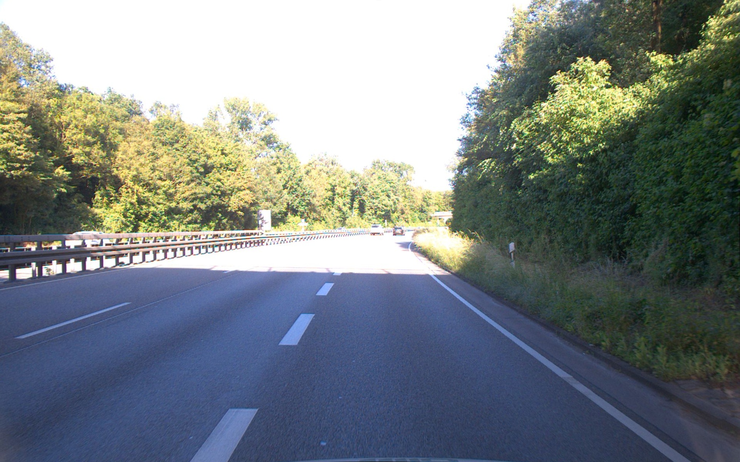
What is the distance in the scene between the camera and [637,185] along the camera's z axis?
15.2m

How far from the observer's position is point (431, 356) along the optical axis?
7532mm

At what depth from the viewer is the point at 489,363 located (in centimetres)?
727

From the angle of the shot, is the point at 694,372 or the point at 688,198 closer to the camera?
the point at 694,372

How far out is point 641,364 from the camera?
6.81 metres

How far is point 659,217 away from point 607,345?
6828 millimetres

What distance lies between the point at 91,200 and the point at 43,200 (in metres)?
20.6

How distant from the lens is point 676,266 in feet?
40.1

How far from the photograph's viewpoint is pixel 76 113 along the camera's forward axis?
57211mm

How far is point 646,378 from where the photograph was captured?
21.3 ft

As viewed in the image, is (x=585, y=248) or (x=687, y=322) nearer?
(x=687, y=322)

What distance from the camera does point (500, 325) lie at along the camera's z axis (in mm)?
9968

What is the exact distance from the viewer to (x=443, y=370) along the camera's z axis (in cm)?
678

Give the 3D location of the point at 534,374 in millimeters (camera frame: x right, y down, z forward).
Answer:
(1712, 1510, 6709)

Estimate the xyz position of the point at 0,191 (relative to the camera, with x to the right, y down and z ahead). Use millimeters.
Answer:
(-27219, -2471, 45132)

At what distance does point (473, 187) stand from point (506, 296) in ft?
125

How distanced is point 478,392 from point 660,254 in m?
8.97

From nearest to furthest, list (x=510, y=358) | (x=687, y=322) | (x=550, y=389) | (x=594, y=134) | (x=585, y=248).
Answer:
(x=550, y=389)
(x=687, y=322)
(x=510, y=358)
(x=594, y=134)
(x=585, y=248)

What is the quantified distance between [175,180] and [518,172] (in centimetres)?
6056

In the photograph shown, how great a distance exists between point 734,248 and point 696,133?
2205mm

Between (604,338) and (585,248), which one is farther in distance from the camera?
(585,248)

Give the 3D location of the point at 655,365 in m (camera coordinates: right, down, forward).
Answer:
(2.96, 1.40, 6.61)

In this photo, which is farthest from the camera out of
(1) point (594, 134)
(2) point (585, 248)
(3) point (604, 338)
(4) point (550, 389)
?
(2) point (585, 248)
